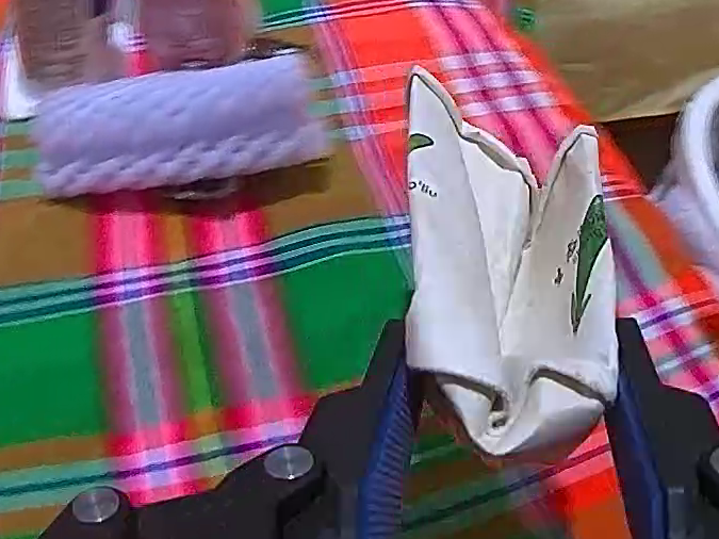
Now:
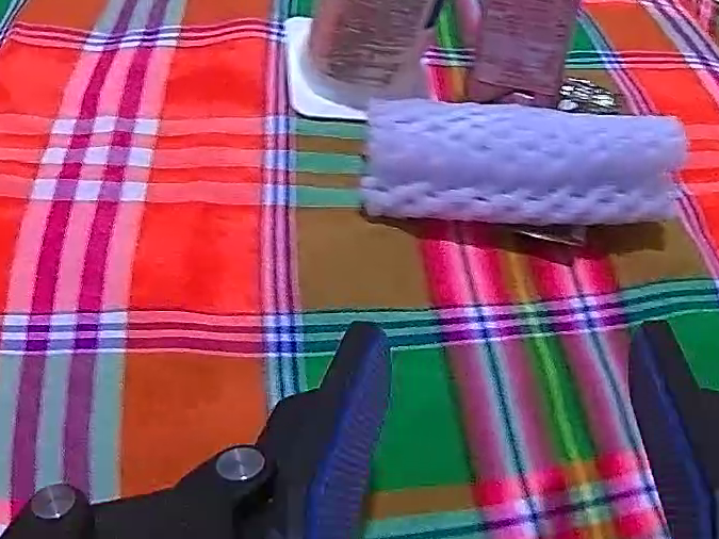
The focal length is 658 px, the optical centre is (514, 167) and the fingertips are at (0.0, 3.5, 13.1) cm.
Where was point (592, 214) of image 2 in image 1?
[227, 165]
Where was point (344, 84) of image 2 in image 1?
[42, 84]
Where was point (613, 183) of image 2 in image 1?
[242, 132]
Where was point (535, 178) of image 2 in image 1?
[166, 139]
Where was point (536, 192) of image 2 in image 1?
[170, 152]
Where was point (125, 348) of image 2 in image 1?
out of view
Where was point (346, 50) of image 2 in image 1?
[33, 52]
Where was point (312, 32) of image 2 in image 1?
[14, 42]
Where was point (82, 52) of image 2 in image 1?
out of view
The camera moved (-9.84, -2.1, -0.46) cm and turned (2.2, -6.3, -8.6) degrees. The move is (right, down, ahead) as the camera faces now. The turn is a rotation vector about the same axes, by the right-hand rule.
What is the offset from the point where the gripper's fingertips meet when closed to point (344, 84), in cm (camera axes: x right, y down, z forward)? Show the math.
Match in image 1: (42, 84)
Lens distortion: too large to triangulate
Depth ~ 24.5 cm
Right of the camera ~ -6.5 cm
Down from the camera ~ -3.2 cm
Offset = (right, down, depth) - fingertips = (-6.5, -3.2, 24.5) - (0.0, 3.5, 13.1) = (-6.5, -6.7, 11.4) cm
Between the fingers? no
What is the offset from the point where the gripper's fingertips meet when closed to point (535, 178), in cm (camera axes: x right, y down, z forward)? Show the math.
Match in image 1: (166, 139)
Lens distortion: too large to triangulate
Depth ~ 21.3 cm
Right of the camera = (x - centre x) * depth / focal length = (535 - 514) * 21.3 / 658 = 0.7 cm
Down from the camera = (y - centre y) * depth / focal length = (178 - 167) * 21.3 / 658 = 0.4 cm
Offset = (right, down, depth) - fingertips = (0.7, 0.4, 21.3) - (0.0, 3.5, 13.1) = (0.7, -3.1, 8.2) cm
Between the fingers? no
